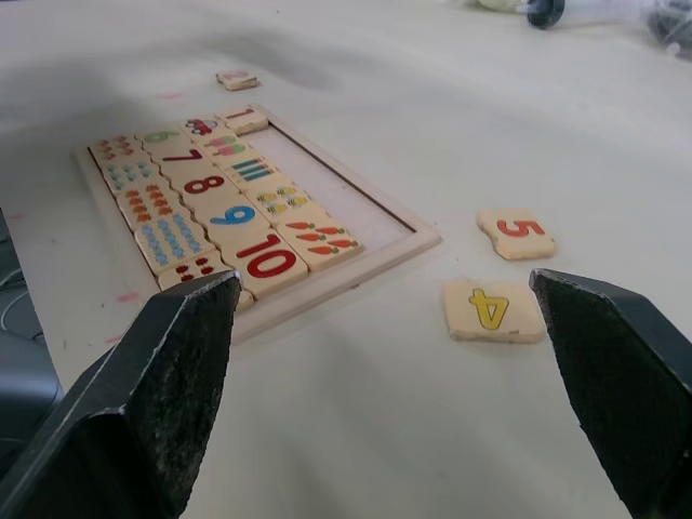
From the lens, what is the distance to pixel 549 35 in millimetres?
507

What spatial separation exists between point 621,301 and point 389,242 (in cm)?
13.0

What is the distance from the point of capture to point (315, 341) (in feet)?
0.517

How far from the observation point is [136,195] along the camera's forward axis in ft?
0.741

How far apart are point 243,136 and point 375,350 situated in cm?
19.1

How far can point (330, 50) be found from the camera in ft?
1.463

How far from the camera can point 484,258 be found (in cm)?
19.4

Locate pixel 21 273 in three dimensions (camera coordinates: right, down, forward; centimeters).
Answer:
(-15.9, 0.8, 20.6)

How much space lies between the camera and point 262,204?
0.717ft

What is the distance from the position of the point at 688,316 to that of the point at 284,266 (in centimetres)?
16.5

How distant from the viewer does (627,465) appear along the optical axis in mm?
70

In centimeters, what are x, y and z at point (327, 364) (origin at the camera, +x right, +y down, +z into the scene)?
(-0.6, 3.8, 15.0)

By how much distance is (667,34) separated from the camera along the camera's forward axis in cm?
45.6

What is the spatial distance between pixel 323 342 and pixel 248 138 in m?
0.176

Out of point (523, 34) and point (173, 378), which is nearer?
point (173, 378)

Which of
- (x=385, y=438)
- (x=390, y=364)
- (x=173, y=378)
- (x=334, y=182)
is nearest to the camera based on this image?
(x=173, y=378)

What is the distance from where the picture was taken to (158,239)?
19.7 cm

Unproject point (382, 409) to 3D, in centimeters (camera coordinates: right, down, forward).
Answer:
(1.2, 5.0, 13.7)

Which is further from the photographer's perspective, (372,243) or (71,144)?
(71,144)

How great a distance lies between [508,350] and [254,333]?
94 millimetres

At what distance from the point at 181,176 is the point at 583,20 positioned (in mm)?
548

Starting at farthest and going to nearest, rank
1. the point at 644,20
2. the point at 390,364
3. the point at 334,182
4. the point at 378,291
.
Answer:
the point at 644,20 > the point at 334,182 > the point at 378,291 > the point at 390,364

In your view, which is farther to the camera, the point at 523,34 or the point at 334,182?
the point at 523,34
